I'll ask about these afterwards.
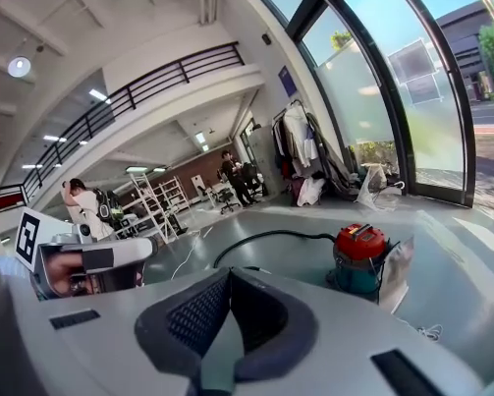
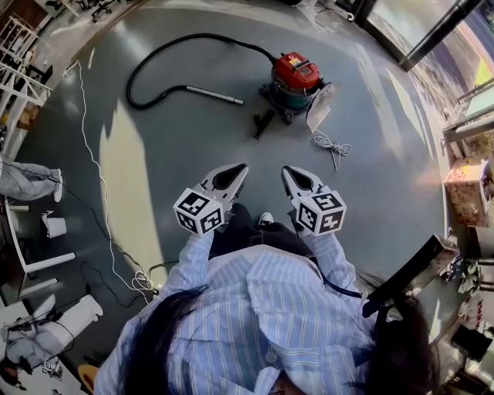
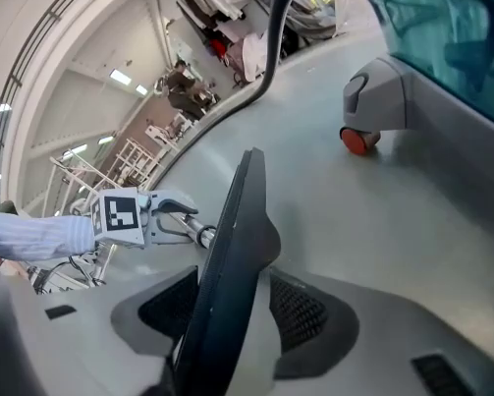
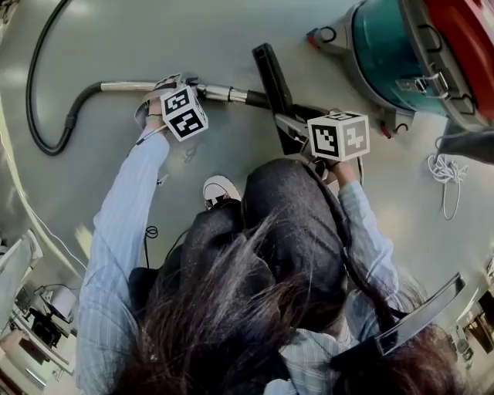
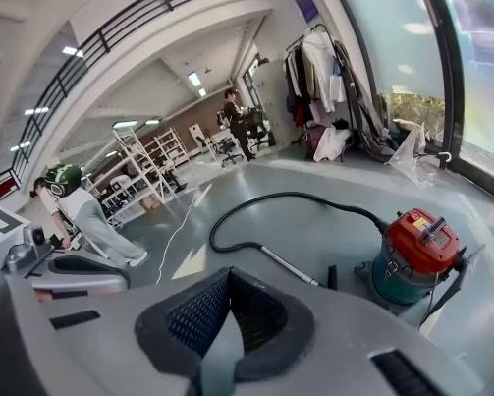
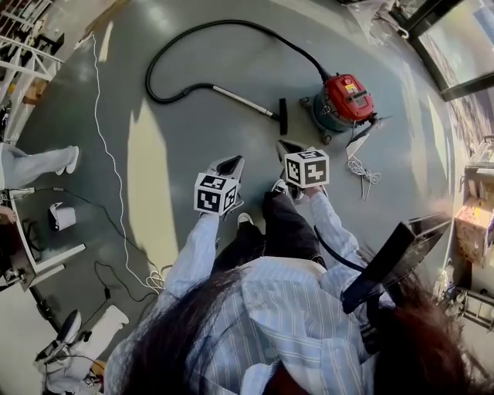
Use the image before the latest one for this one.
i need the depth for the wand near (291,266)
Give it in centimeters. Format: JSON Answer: {"estimate_cm": 88}
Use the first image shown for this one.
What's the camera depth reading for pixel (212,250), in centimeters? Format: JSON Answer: {"estimate_cm": 201}
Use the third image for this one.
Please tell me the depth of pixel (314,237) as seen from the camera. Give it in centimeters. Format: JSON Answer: {"estimate_cm": 17}
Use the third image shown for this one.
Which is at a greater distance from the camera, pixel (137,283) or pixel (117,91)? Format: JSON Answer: {"estimate": "pixel (117,91)"}
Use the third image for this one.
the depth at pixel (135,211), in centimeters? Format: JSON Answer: {"estimate_cm": 20}
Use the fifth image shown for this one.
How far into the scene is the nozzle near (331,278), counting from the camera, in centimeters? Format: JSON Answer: {"estimate_cm": 68}
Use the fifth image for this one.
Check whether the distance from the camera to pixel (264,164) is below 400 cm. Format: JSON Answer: {"estimate": true}
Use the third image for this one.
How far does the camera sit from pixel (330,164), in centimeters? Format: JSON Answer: {"estimate_cm": 21}
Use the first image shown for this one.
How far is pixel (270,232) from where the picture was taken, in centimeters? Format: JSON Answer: {"estimate_cm": 188}
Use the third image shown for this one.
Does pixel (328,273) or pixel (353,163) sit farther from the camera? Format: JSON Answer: {"estimate": "pixel (353,163)"}
